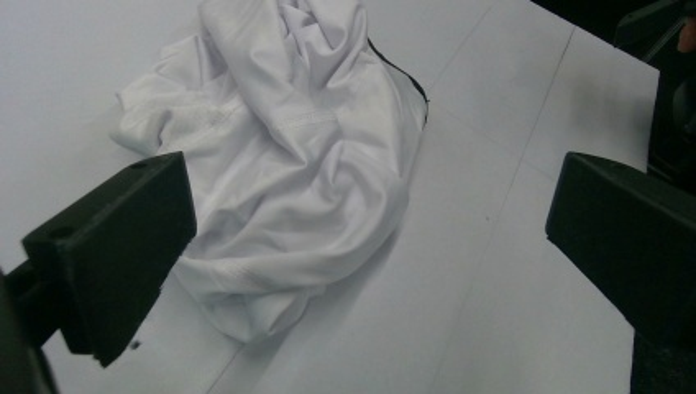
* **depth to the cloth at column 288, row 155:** 16.2 cm
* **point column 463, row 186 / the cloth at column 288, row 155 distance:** 14.5 cm
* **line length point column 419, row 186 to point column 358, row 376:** 12.7 cm
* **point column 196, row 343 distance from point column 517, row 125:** 28.9 cm
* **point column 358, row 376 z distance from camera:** 17.8 cm
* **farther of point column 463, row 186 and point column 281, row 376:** point column 463, row 186
